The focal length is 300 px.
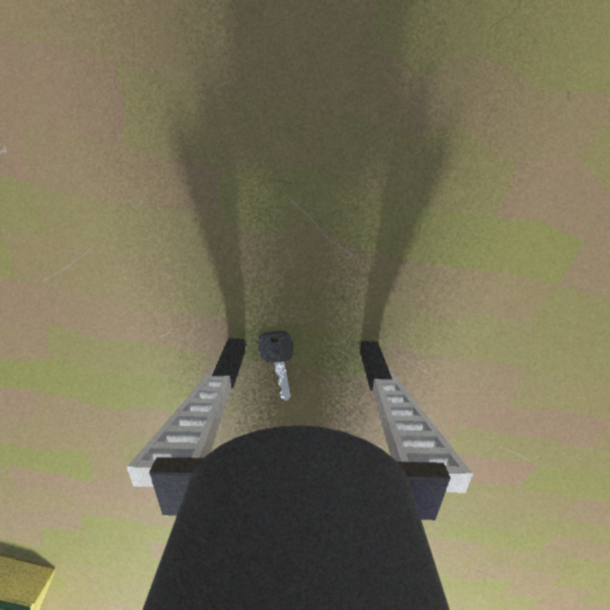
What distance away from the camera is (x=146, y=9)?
10.8 cm

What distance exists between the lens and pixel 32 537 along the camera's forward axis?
0.257 m

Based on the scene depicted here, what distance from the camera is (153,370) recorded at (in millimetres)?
179

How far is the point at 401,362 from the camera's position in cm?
17.6

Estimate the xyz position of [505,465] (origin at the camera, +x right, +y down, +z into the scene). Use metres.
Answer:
(0.144, 0.115, 0.215)

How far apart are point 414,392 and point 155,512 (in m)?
0.226

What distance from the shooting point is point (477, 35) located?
11.1 cm

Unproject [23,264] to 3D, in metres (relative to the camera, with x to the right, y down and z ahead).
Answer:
(-0.141, -0.020, 0.150)

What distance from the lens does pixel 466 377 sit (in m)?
0.180

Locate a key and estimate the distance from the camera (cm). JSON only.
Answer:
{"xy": [278, 356], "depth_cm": 17.1}

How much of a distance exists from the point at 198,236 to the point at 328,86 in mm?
84

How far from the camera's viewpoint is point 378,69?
0.379 ft

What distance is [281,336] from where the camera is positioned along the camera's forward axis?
165 millimetres

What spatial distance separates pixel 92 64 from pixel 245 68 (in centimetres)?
5.9
